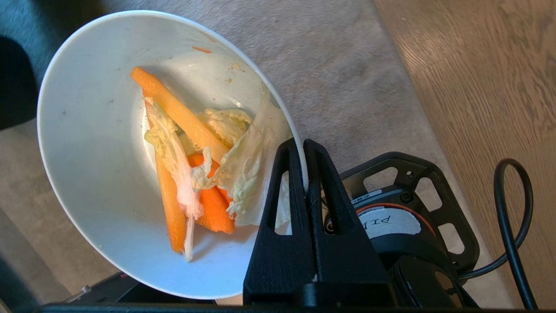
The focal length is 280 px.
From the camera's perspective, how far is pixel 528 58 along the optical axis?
0.661 meters

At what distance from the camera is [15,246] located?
1.100 metres

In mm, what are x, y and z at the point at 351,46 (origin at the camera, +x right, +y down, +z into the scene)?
(182, -285, 711)

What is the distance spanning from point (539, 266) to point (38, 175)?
164.4 centimetres

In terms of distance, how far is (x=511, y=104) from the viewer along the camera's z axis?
696 mm

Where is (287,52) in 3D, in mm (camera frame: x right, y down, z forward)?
(20, -277, 734)

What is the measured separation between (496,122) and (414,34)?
1.024 feet

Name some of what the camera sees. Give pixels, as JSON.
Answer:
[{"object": "scraps", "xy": [195, 173]}]

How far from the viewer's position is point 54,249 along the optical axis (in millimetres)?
1067

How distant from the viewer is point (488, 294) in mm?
833

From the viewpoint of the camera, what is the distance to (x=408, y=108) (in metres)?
0.734

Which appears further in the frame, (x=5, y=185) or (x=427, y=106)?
(x=5, y=185)

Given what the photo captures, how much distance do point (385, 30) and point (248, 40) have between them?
0.350 meters

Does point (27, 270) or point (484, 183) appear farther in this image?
point (27, 270)

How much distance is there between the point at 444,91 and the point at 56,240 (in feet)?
4.606

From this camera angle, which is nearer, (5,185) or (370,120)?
(370,120)

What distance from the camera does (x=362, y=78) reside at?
72.8 centimetres

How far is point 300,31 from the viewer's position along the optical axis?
2.356ft
